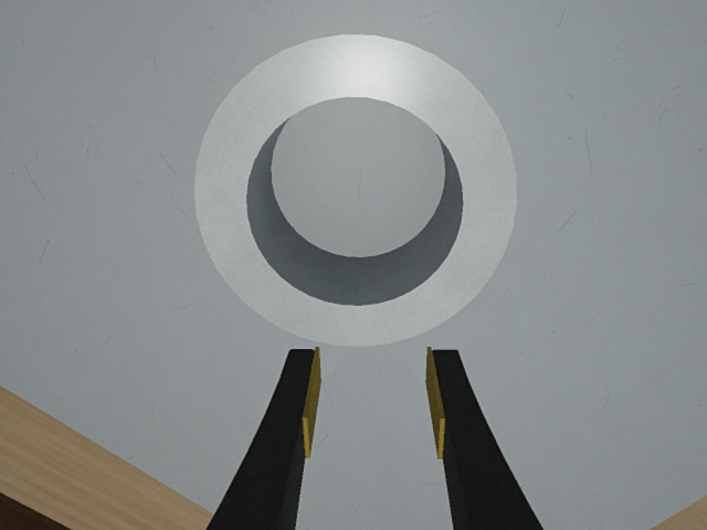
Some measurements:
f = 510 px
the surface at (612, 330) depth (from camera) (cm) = 24.8
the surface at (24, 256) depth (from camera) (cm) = 24.3
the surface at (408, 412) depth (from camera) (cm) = 27.3
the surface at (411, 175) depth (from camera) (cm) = 22.1
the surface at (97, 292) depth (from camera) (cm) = 25.0
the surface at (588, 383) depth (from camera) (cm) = 26.1
